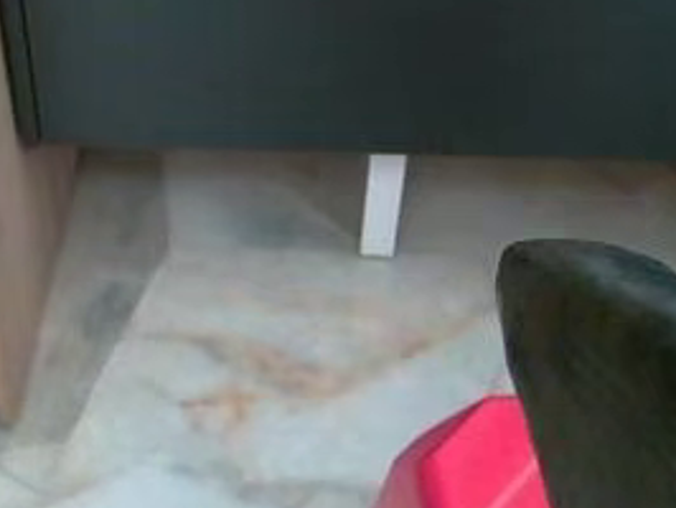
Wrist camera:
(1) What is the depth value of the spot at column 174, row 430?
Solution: 97.8 cm, roughly.
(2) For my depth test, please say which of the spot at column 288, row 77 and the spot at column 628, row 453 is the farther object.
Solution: The spot at column 288, row 77 is farther.
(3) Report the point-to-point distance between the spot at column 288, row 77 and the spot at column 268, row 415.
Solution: roughly 32.5 cm
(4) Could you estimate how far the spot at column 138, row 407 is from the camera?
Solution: Approximately 99.4 cm.
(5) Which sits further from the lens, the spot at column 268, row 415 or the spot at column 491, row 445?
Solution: The spot at column 268, row 415, I'd say.
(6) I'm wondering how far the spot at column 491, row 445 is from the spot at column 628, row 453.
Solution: Just about 39.6 cm.
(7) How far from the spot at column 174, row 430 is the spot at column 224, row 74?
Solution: Looks like 33.9 cm.
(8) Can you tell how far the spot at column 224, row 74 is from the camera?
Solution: The camera is 89.4 cm from the spot at column 224, row 74.
